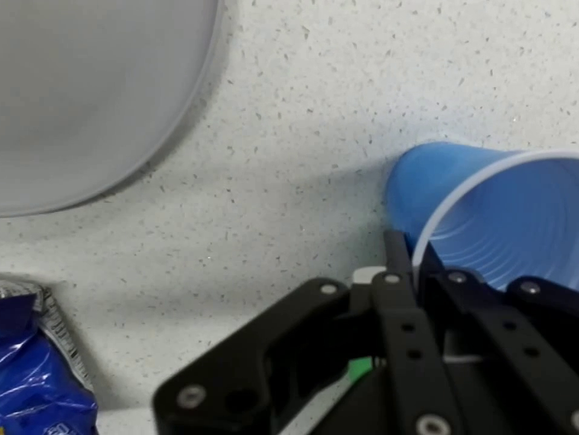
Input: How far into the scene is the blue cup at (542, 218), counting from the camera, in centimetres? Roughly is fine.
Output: 19
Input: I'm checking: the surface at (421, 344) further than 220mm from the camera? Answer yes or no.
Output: no
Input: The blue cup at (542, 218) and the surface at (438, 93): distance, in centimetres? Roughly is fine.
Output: 8
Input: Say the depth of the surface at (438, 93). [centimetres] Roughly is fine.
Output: 23
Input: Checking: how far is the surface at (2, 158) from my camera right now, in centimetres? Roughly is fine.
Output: 25
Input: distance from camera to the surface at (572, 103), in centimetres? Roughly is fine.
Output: 23
